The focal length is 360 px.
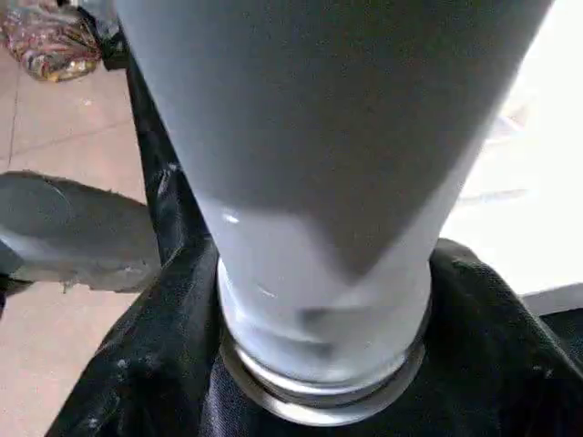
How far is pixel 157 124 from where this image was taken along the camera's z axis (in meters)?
0.185
